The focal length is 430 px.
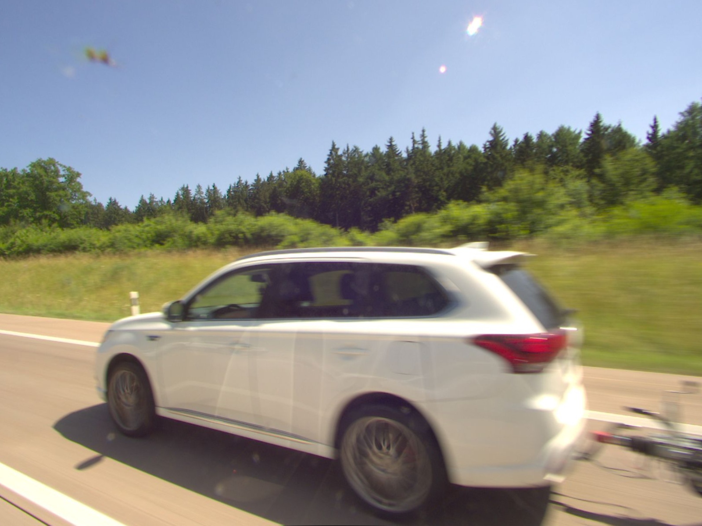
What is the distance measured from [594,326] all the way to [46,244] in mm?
45272

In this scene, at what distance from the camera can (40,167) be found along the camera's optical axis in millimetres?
72264

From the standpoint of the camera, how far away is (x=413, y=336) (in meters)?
2.57

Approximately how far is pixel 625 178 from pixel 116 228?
4165cm

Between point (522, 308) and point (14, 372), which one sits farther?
point (14, 372)

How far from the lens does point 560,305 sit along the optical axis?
2.54 meters

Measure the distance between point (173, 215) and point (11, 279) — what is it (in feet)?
37.7

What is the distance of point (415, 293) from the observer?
2.89m

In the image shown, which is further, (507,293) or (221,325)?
(221,325)

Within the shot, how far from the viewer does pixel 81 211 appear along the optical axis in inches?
3042

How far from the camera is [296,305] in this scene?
3.21 m

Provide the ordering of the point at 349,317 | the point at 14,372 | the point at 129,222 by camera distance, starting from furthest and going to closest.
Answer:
1. the point at 129,222
2. the point at 14,372
3. the point at 349,317

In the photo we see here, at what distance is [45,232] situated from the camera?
140 ft

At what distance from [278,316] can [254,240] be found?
23217mm

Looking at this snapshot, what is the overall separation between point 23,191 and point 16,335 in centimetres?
7938

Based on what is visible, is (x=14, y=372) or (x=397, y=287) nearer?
(x=397, y=287)

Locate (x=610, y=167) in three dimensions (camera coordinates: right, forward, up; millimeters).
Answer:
(22265, 38262, 7907)

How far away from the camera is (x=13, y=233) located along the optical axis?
4697 centimetres

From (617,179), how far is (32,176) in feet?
288

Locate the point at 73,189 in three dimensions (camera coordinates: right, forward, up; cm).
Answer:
(-5135, 7771, 1314)

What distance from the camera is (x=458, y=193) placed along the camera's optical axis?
260 feet

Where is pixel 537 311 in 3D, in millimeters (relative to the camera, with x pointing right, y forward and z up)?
(1072, 2528, -273)

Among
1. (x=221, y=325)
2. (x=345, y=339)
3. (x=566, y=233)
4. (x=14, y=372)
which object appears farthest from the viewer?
(x=566, y=233)
